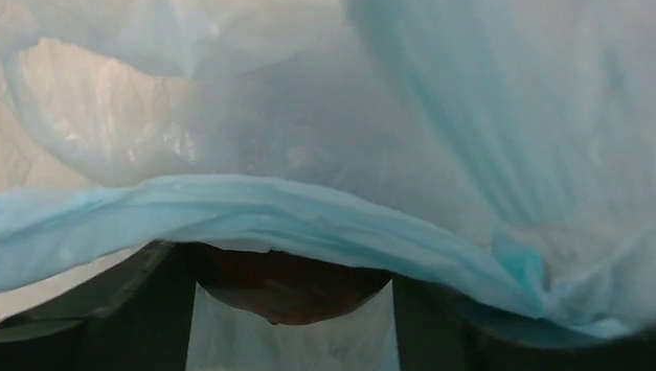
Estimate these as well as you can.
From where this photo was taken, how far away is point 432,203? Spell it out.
one hundred seventy-four millimetres
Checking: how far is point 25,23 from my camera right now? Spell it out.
one hundred sixty-eight millimetres
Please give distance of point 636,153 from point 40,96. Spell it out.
two hundred forty-six millimetres
